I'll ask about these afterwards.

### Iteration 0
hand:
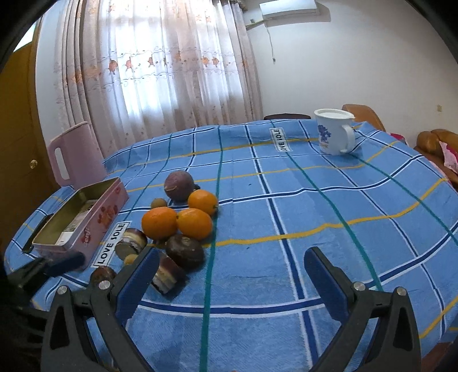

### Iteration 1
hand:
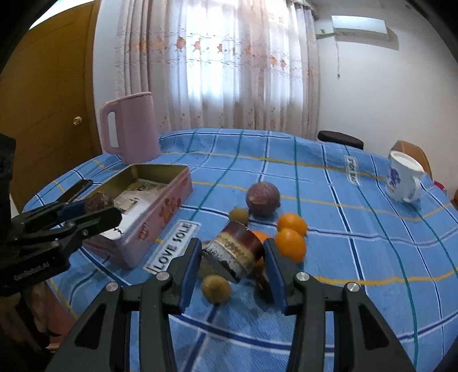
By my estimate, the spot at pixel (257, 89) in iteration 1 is 134.7 cm from the camera.
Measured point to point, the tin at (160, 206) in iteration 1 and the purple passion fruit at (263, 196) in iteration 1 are 13.9 cm apart.

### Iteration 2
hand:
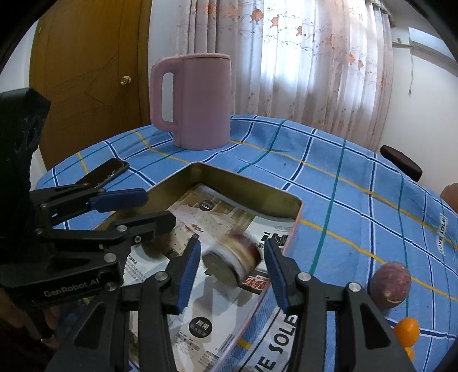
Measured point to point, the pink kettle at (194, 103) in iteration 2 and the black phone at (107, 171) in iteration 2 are 22.2 cm apart.
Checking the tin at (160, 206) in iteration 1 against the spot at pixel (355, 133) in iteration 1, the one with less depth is the tin at (160, 206) in iteration 1.
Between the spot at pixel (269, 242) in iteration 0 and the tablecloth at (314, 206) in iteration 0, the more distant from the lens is the tablecloth at (314, 206) in iteration 0.
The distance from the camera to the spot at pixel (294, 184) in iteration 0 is 26.2 cm.
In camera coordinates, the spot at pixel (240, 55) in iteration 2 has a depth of 76.4 cm.
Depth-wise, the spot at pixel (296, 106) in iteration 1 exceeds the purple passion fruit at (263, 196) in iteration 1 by 158.0 cm.
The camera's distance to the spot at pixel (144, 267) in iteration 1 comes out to 17.5 cm.
